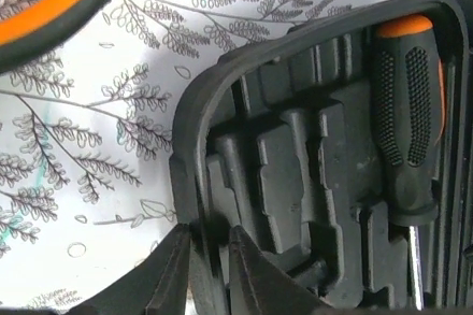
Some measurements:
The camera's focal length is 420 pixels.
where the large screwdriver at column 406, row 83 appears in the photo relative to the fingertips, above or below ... above
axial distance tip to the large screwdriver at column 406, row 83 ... 0.059 m
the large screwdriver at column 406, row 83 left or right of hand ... right
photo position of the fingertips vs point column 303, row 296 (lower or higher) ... higher
